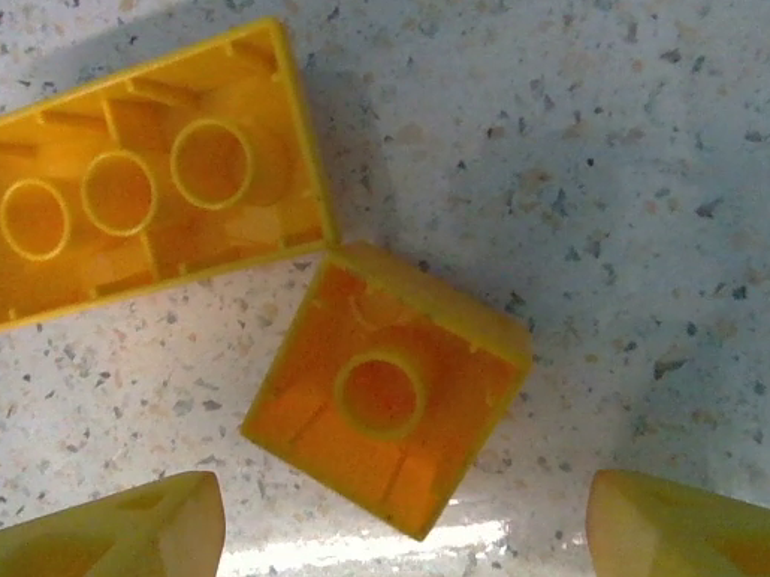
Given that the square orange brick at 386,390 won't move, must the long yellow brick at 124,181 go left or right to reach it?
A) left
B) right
B)
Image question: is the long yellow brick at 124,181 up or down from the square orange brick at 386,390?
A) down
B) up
B)
